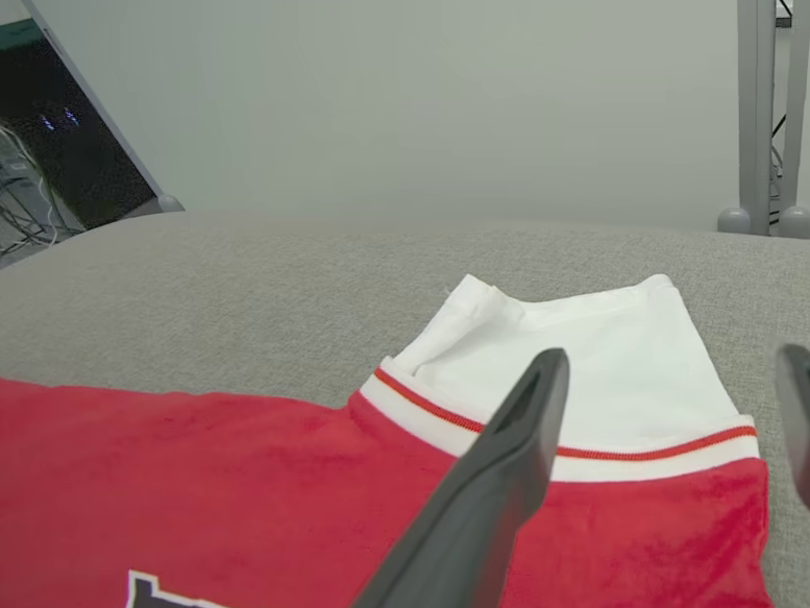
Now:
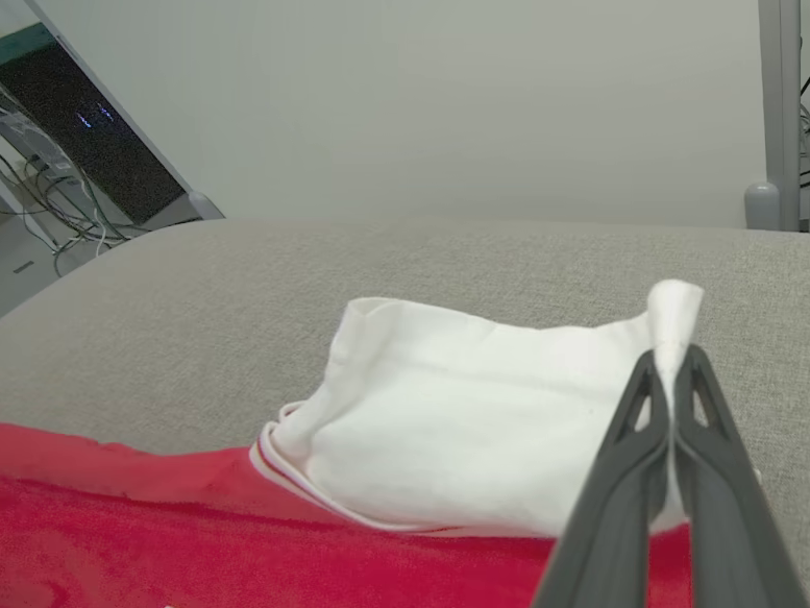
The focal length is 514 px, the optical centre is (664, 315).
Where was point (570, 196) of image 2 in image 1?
[551, 216]
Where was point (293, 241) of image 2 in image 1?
[284, 226]
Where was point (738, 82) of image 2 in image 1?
[716, 116]
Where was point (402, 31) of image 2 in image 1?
[402, 49]
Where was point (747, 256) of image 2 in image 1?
[728, 247]
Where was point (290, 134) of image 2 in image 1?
[274, 141]
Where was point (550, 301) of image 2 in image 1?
[547, 276]
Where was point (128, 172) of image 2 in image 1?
[89, 176]
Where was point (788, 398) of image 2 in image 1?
[768, 350]
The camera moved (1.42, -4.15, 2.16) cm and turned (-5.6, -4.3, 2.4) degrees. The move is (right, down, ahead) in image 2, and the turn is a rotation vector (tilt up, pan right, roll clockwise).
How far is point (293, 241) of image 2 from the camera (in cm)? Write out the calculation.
Match in image 1: (284, 226)
Lens distortion: small
With the camera's turn undone = (284, 226) rotated by (5.6, 4.3, -2.4) degrees = (330, 194)
Disparity in y = 194 - 241 = -47 px
Pixels from centre = 194 - 315 = -121 px
Depth = (focal length * move down - pixels from centre * move ahead) / disparity = (514 * (-4.15) - (-121) * 2.16) / (-47) = (-2133.1 - (-261.36)) / (-47) = -1871.74 / (-47) = 39.8 cm
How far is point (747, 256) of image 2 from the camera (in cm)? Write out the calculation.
Match in image 1: (728, 247)
Lens distortion: small
With the camera's turn undone = (728, 247) rotated by (5.6, 4.3, -2.4) degrees = (765, 190)
Disparity in y = 190 - 256 = -66 px
Pixels from centre = 190 - 315 = -125 px
Depth = (focal length * move down - pixels from centre * move ahead) / disparity = (514 * (-4.15) - (-125) * 2.16) / (-66) = (-2133.1 - (-270)) / (-66) = -1863.1 / (-66) = 28.2 cm
